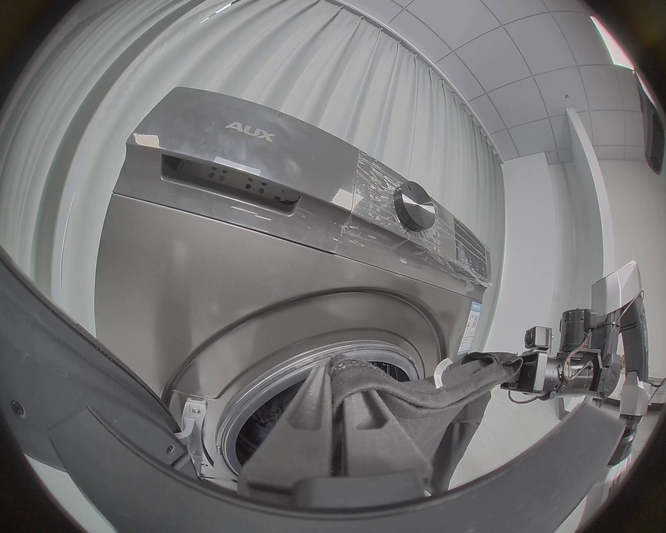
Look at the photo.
The camera sees the spot at x=321, y=208 at a depth of 152 millimetres.
From the lens, the spot at x=497, y=229 is about 1602 millimetres away.
The distance between the lens and the spot at x=448, y=298 is 252 millimetres.
The estimated depth of the spot at x=359, y=294 from the camera is 193 millimetres.
The z-distance from the camera to the spot at x=395, y=253 is 195 millimetres.
Comparing the spot at x=286, y=141 with the spot at x=434, y=117, the nearer to the camera is the spot at x=286, y=141.
Measured point to point, the spot at x=448, y=298 and the spot at x=286, y=141 are 299 millimetres apart.
